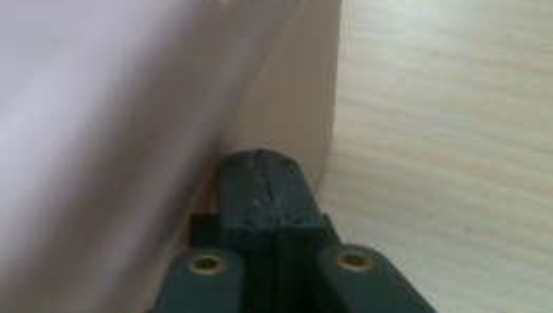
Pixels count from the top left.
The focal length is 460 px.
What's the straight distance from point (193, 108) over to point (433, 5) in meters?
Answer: 0.233
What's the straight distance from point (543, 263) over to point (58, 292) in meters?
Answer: 0.189
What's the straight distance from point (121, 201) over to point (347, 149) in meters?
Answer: 0.167
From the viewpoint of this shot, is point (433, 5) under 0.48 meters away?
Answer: yep
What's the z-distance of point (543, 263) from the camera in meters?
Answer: 0.196
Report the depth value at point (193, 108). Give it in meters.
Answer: 0.083
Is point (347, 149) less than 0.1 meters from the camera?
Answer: nope
